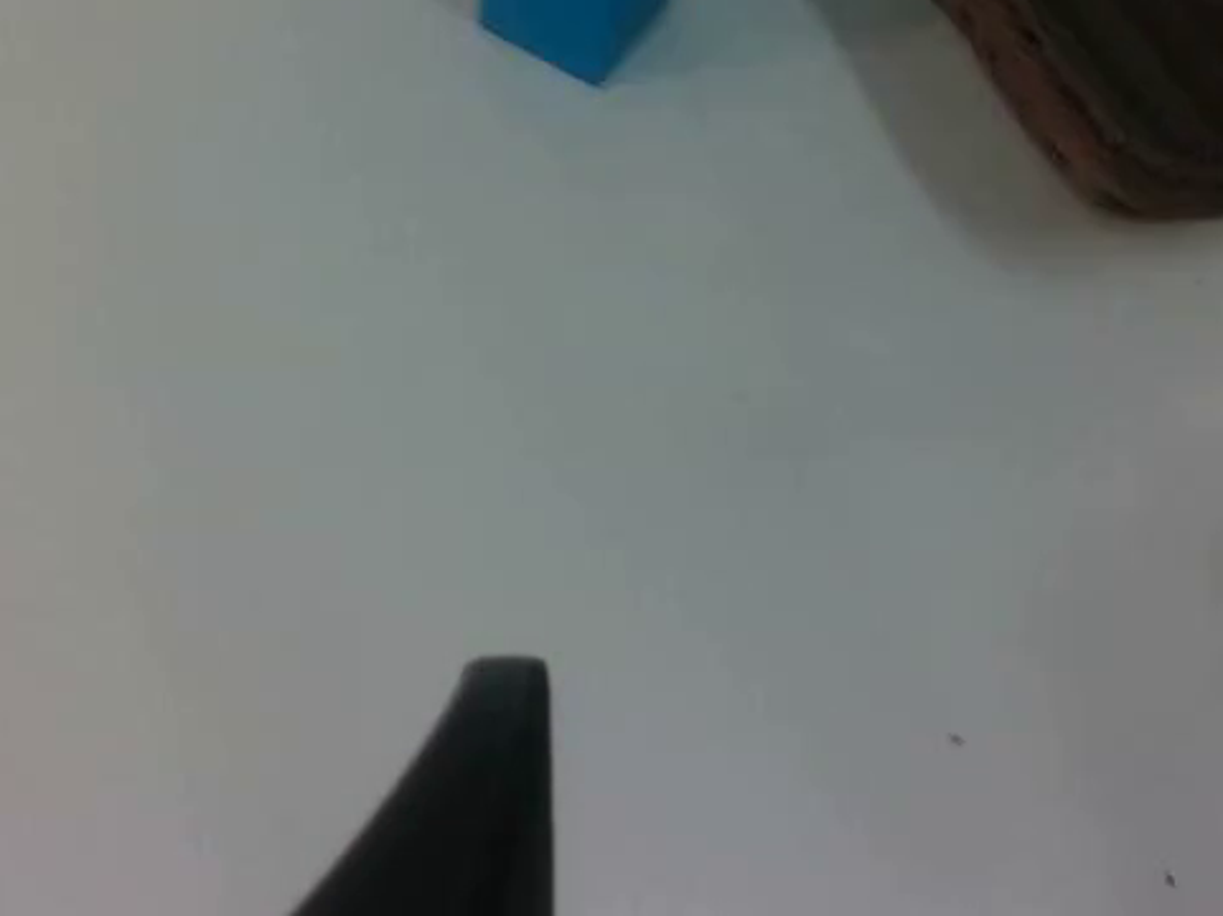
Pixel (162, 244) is zero centimetres above the table.
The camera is forty centimetres above the table.
